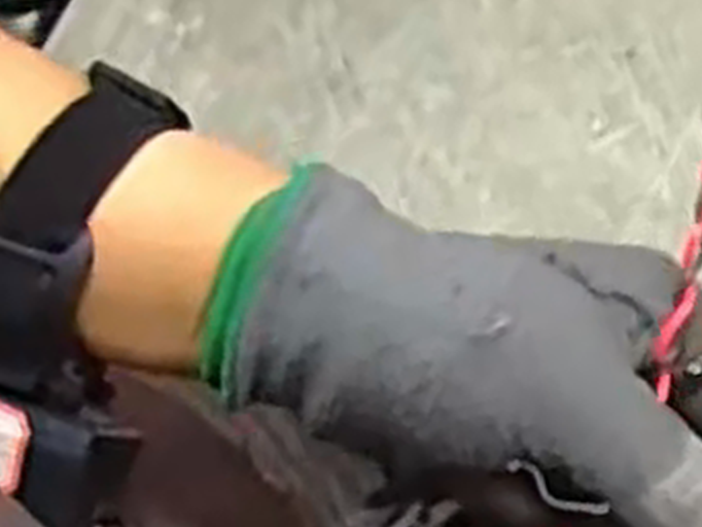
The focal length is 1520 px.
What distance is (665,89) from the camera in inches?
23.59

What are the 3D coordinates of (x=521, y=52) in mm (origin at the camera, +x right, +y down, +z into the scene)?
(69, -86, 615)

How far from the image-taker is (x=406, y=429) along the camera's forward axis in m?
0.338

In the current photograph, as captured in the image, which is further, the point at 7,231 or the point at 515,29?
the point at 515,29

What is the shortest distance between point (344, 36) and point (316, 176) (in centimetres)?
27.9

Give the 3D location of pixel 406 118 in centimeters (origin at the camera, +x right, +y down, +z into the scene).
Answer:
(2.3, -5.8, 61.5)

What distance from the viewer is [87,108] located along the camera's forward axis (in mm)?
368

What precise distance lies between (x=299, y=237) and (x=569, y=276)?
0.061 meters

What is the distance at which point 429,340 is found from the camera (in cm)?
33.0

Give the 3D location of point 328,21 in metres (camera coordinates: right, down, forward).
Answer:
(-0.008, -0.098, 0.624)

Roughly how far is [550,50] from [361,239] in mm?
292

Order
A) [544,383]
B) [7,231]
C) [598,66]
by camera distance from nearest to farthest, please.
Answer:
1. [544,383]
2. [7,231]
3. [598,66]

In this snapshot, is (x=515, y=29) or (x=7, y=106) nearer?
(x=7, y=106)

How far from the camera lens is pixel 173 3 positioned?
0.638 meters

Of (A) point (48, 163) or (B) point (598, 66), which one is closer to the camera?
(A) point (48, 163)

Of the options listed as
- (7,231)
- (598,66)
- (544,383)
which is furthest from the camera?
(598,66)

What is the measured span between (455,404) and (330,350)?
0.037m

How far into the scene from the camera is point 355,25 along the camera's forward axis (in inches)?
24.50

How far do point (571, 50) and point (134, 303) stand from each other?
30.3 cm

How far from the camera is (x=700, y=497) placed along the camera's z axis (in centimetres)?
31.6

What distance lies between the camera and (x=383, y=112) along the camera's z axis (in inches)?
24.25

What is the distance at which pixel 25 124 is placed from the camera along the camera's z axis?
0.364 m

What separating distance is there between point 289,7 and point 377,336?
1.041 ft
